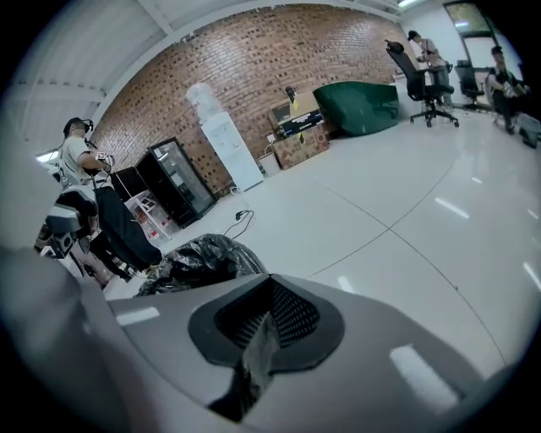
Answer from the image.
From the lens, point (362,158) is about 80 cm away.
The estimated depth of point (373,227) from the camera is 38 cm.
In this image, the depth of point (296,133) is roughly 124 cm.
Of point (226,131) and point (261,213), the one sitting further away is point (226,131).
